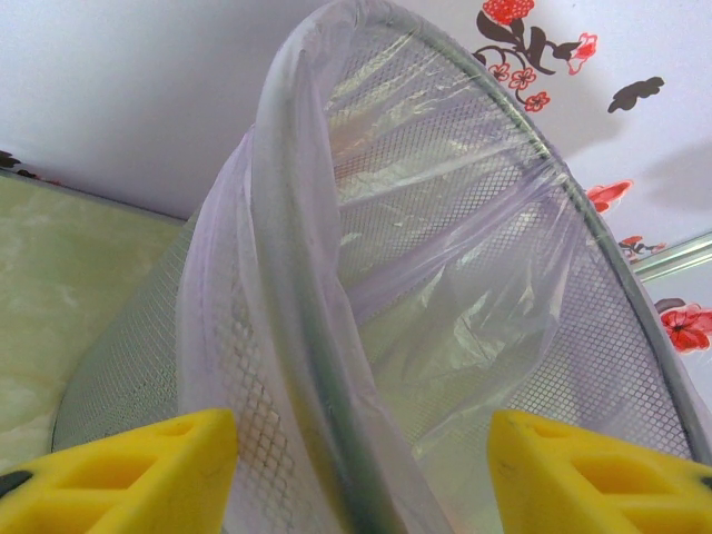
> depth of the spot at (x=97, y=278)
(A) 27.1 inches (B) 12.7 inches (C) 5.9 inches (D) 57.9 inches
B
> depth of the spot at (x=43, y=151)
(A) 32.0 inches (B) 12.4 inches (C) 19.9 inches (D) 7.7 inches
B
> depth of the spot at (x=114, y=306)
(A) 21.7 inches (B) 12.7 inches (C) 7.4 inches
B
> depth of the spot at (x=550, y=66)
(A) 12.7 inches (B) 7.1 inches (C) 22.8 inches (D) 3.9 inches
A
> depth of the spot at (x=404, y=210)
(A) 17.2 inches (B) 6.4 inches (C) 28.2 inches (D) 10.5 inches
D
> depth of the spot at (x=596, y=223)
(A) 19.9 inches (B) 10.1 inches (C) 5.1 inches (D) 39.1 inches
B
